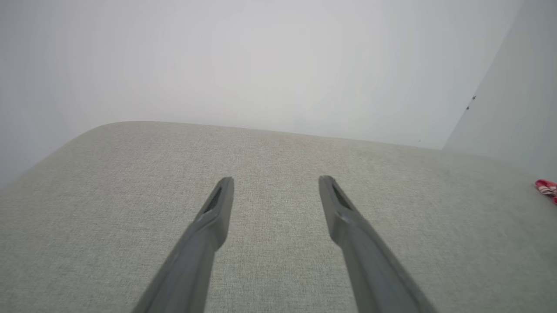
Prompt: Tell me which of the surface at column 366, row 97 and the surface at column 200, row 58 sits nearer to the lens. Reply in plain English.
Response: Should be the surface at column 200, row 58.

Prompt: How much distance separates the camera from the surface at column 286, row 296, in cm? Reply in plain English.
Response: The camera is 19.2 cm from the surface at column 286, row 296.

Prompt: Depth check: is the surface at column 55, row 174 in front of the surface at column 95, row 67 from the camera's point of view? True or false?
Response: True.

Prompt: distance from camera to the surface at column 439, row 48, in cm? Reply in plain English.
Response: Looks like 59.6 cm.

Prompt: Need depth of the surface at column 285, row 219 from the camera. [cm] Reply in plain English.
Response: 25.8 cm, roughly.

